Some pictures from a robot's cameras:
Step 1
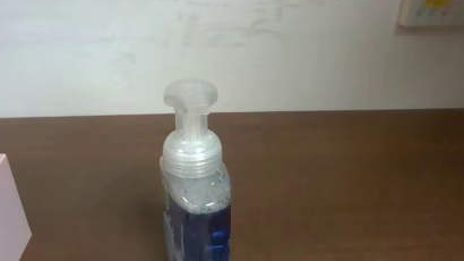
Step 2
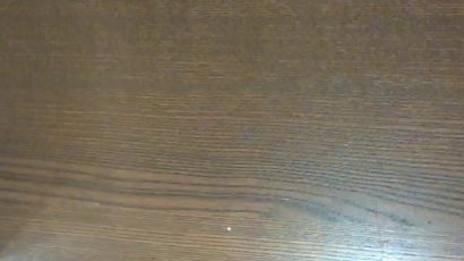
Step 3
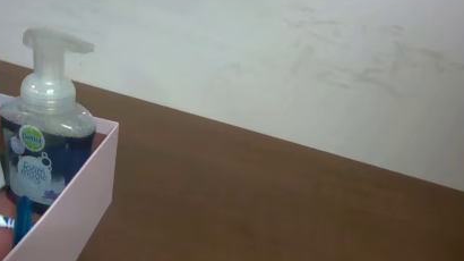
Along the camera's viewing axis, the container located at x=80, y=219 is 28 centimetres out.
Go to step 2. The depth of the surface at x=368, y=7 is 24 centimetres.
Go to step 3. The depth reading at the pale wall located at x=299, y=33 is 57 centimetres.
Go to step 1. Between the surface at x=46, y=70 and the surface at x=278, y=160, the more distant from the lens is the surface at x=46, y=70.
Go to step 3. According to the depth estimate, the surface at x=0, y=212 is 32 centimetres from the camera.
